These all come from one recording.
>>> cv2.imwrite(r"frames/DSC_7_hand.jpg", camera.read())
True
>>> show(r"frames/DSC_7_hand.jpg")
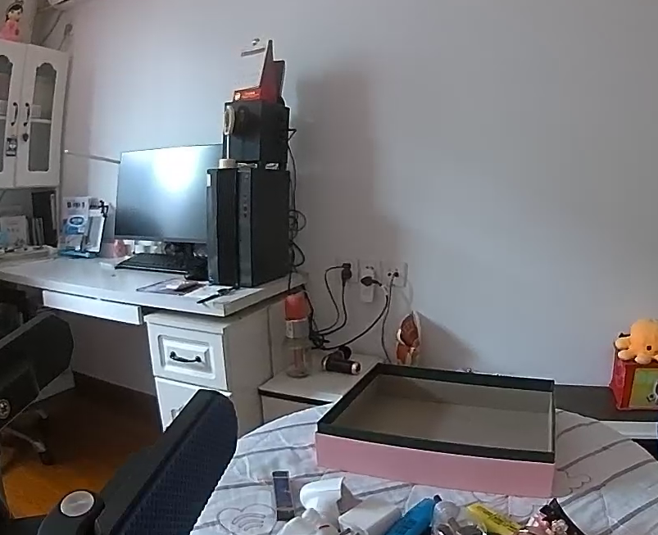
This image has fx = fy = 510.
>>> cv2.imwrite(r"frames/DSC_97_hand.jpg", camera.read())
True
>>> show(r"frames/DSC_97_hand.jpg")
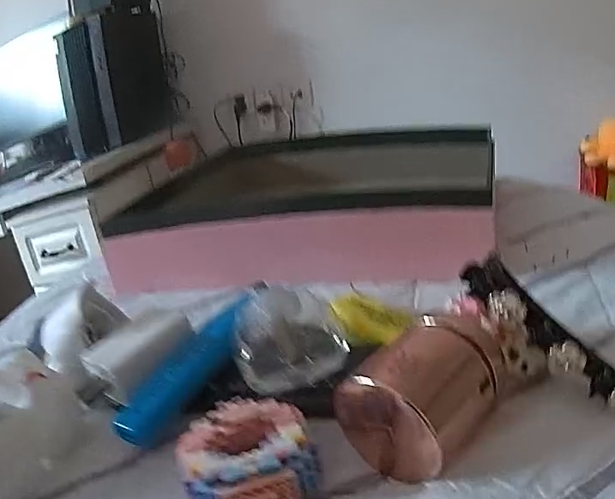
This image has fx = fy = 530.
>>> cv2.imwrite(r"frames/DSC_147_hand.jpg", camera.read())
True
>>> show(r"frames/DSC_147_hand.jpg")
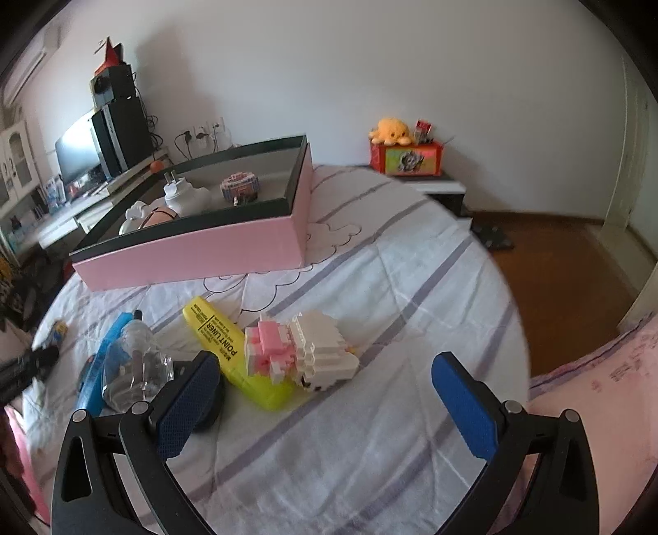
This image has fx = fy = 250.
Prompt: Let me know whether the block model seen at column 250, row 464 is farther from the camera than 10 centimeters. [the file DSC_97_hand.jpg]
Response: Yes.

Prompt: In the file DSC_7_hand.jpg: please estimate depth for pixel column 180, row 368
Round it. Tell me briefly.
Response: About 144 centimeters.

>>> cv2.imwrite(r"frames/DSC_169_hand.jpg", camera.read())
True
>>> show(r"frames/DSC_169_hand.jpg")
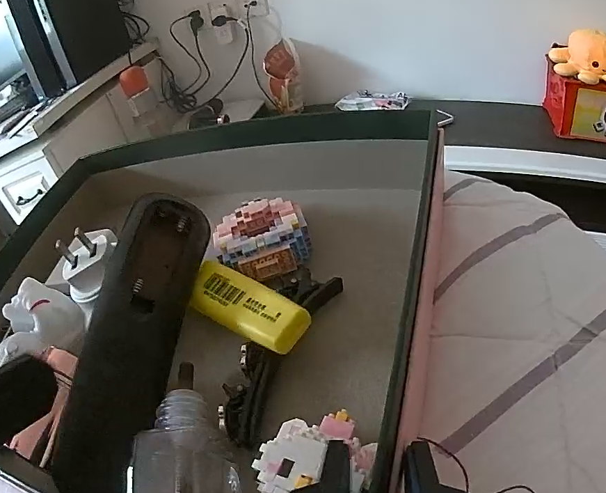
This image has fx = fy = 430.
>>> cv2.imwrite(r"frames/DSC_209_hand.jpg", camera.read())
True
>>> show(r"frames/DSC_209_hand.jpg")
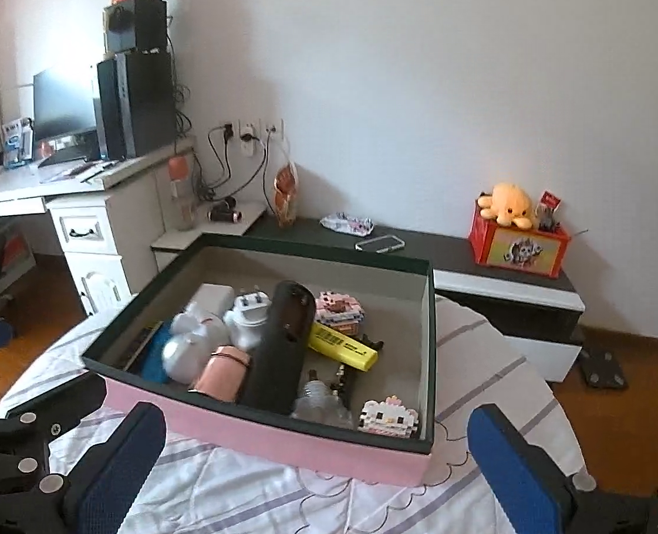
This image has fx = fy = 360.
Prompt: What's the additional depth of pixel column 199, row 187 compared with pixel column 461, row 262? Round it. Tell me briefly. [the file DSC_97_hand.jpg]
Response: 21 centimeters more distance.

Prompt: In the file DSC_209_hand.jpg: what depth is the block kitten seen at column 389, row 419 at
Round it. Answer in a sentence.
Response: Its depth is about 24 centimeters.

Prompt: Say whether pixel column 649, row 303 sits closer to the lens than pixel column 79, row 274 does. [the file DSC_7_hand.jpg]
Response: Yes.

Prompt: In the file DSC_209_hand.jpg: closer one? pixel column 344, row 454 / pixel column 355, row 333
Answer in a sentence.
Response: I'd say pixel column 344, row 454.

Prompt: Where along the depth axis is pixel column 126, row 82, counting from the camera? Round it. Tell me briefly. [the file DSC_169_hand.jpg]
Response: 97 centimeters or so.

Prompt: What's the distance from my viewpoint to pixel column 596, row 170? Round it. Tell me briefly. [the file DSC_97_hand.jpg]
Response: 112 centimeters from the camera.

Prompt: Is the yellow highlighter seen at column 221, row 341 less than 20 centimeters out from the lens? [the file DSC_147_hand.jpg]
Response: Yes.

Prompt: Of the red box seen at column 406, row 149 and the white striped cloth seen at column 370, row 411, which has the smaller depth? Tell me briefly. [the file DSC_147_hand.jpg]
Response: Going with the white striped cloth.

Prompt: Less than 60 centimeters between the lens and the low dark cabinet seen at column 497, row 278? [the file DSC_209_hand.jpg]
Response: No.

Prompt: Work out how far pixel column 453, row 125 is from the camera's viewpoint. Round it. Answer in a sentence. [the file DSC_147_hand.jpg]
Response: It's about 105 centimeters away.

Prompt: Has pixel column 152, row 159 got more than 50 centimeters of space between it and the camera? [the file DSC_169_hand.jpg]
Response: No.

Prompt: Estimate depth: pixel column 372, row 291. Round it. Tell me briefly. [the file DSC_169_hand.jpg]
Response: Close to 21 centimeters.

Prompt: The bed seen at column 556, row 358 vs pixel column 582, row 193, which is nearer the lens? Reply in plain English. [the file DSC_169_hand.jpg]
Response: The bed seen at column 556, row 358, by the look of it.

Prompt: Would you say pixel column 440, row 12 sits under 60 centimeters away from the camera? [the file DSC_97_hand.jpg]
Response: No.

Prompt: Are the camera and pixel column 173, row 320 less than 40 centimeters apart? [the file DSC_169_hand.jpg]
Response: Yes.

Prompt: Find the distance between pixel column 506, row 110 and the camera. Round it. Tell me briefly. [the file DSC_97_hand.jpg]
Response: Somewhere near 132 centimeters.

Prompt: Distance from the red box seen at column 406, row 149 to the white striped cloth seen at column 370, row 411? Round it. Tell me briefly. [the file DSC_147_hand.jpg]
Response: ~114 centimeters

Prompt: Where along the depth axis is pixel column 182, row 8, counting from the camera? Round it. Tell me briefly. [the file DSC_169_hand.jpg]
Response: 109 centimeters or so.

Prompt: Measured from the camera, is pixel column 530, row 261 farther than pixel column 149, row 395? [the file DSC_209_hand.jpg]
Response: Yes.

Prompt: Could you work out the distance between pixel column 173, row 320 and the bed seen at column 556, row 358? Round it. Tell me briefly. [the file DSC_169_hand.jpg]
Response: Roughly 17 centimeters in a straight line.

